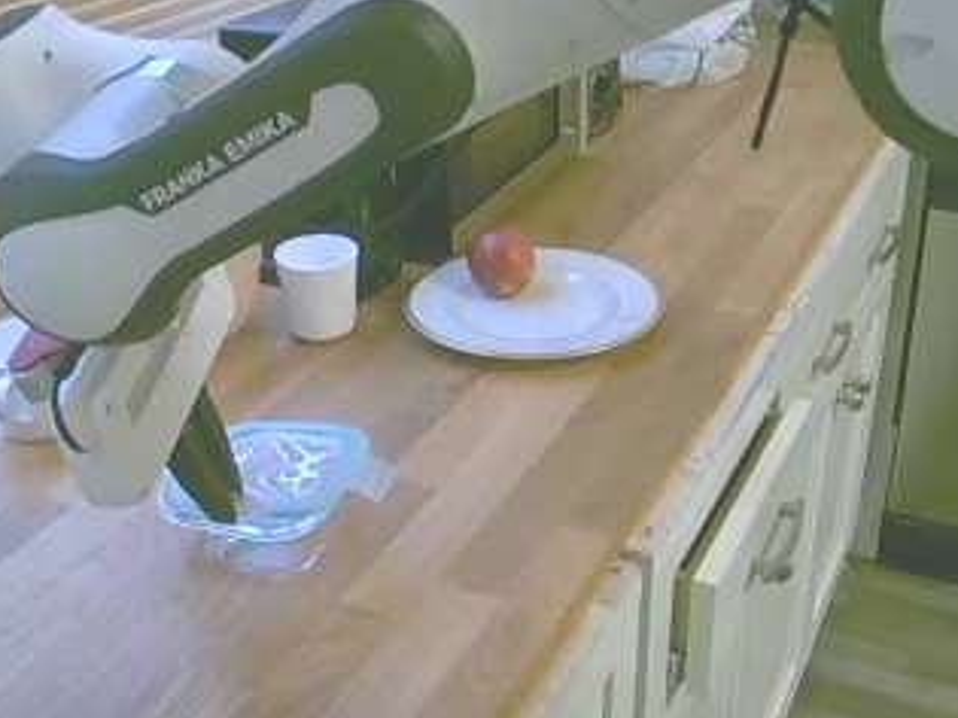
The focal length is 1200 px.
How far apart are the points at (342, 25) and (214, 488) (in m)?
0.417
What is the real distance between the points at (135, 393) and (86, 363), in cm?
3.6
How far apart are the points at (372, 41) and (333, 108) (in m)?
0.031
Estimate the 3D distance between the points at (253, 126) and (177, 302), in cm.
10.5
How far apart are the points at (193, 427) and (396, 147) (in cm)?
34.5
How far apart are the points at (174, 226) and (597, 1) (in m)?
0.195
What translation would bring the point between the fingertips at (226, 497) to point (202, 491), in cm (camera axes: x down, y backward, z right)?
-0.6, 1.7, -1.4
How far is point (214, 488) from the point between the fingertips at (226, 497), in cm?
2.5
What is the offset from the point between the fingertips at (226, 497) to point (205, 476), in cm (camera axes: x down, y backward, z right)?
-1.8, 3.2, -1.0
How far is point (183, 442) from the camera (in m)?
0.757
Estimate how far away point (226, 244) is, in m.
0.507
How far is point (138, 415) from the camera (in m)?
0.688
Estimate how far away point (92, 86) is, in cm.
60.3
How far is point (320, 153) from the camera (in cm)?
47.3
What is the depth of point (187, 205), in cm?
49.9
